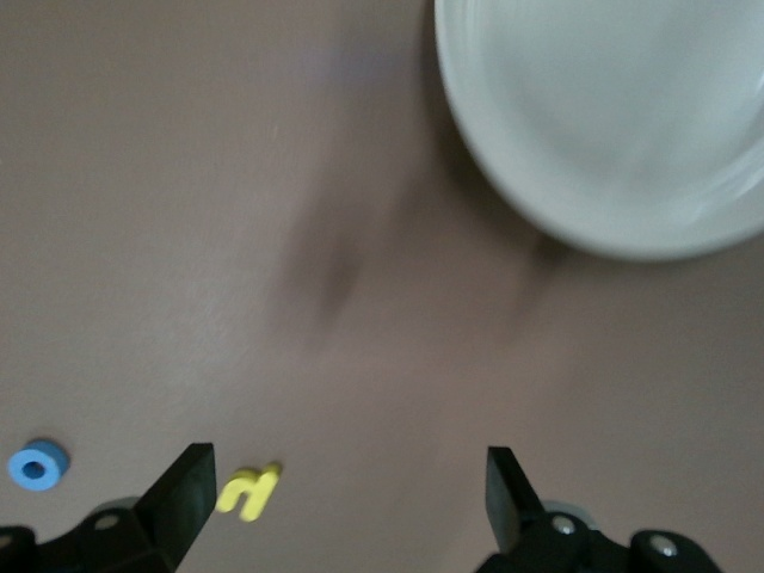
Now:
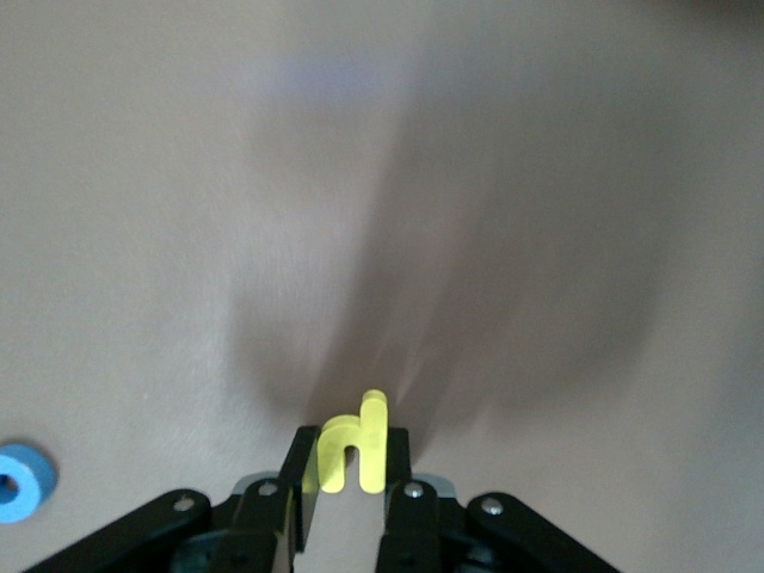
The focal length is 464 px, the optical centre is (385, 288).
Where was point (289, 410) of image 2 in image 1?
[228, 438]
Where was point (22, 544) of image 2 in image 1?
[40, 500]
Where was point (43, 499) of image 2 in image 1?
[61, 476]
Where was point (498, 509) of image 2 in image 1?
on the gripper
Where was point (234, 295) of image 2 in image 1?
[199, 367]
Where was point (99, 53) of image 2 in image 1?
[122, 208]
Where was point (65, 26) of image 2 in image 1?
[101, 189]
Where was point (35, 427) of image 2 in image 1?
[55, 431]
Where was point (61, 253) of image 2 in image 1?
[84, 327]
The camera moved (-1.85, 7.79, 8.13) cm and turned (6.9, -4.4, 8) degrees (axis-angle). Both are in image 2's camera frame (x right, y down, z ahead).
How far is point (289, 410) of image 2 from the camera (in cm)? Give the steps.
Match in image 1: (228, 438)
Lens distortion: small
Corrected for the turn = (228, 438) rotated by (-6.9, 4.4, -8) degrees = (287, 517)
Shift in y = 517 − 410 = 107 px
Pixels from centre = 517 − 288 = 229 px
Depth = (focal length × move down − pixels from centre × move ahead) ÷ shift = (464 × 7.79 − 229 × 8.13) ÷ 107 = (3614.56 − 1861.77) ÷ 107 = 1752.79 ÷ 107 = 16.4 cm
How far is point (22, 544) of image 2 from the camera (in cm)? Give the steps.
Match in image 1: (40, 500)
Lens distortion: small
Corrected for the turn = (40, 500) rotated by (-6.9, 4.4, -8) degrees = (107, 604)
Shift in x = 107 − 22 = 85 px
Pixels from centre = 107 − 385 = -278 px
Depth = (focal length × move right − pixels from centre × move ahead) ÷ shift = (464 × (-1.85) − (-278) × 8.13) ÷ 85 = (-858.4 − (-2260.14)) ÷ 85 = 1401.74 ÷ 85 = 16.5 cm
